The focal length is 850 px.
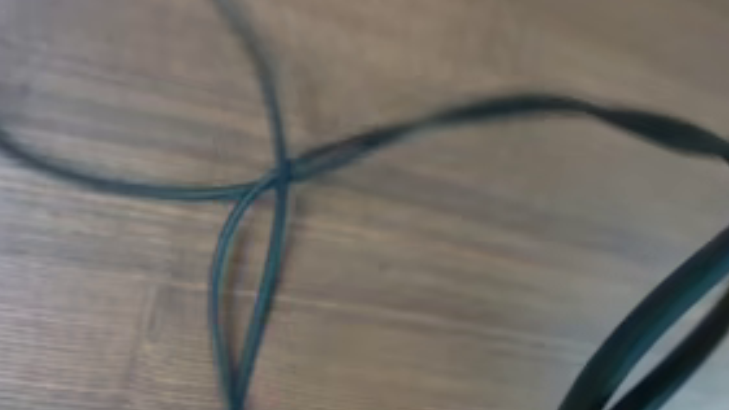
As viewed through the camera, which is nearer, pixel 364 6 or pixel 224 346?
pixel 224 346

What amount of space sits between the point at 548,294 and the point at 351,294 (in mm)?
87

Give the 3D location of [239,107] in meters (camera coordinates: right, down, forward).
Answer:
(-0.044, -0.036, 0.333)

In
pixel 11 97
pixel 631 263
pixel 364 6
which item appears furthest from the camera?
pixel 631 263

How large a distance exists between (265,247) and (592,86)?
0.162 metres

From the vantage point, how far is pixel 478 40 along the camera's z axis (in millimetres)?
362

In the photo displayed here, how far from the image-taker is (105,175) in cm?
32.0

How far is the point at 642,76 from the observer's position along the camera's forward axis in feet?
1.255

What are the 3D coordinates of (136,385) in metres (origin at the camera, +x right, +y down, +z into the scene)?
(-0.077, 0.063, 0.316)

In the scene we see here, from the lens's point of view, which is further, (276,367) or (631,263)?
(631,263)

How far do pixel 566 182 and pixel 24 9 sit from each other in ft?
0.710

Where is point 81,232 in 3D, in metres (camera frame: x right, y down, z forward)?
(-0.094, 0.010, 0.316)

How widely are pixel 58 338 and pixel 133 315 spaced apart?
0.024 metres

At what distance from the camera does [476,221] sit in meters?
0.354

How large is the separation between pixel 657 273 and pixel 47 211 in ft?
0.821

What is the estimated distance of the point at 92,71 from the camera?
1.054 feet

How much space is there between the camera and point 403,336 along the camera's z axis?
13.47 inches

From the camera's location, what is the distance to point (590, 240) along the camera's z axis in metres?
0.368

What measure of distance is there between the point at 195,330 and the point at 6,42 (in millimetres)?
116

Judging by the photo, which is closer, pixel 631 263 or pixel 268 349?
pixel 268 349

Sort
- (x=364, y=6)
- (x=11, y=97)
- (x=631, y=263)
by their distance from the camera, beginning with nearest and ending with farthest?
(x=11, y=97), (x=364, y=6), (x=631, y=263)

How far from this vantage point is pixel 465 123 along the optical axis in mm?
357

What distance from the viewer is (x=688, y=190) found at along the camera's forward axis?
385 mm
